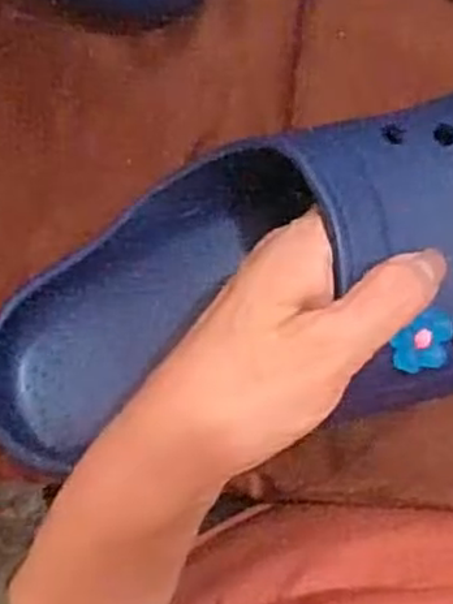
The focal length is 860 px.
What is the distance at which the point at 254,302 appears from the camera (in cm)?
27.2

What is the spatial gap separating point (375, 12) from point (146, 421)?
0.759ft

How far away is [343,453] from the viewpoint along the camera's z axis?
0.369 meters

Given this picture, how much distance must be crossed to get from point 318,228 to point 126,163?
0.141 metres

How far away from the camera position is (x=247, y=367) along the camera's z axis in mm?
259

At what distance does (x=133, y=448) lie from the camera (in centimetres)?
27.8

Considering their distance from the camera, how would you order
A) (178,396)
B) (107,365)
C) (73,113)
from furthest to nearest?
(73,113) → (107,365) → (178,396)

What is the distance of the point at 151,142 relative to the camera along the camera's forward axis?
0.396m

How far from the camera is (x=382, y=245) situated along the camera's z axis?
28.8 cm

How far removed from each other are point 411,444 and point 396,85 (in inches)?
6.38

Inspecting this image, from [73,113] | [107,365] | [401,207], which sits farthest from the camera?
[73,113]

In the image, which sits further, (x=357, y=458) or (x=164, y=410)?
(x=357, y=458)

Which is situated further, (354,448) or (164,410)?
(354,448)

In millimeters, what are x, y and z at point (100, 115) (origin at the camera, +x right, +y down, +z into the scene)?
(-57, -86, 404)

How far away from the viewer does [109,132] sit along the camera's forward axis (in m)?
0.402

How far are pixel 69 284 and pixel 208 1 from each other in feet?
0.505

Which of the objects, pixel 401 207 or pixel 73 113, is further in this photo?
pixel 73 113

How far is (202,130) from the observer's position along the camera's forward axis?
39.5 cm

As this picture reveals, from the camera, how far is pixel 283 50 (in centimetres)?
39.9

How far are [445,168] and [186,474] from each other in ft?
0.465

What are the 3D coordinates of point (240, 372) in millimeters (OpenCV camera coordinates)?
(4, 21, 259)

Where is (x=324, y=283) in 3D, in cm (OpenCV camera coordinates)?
(3.2, -0.6, 27.7)
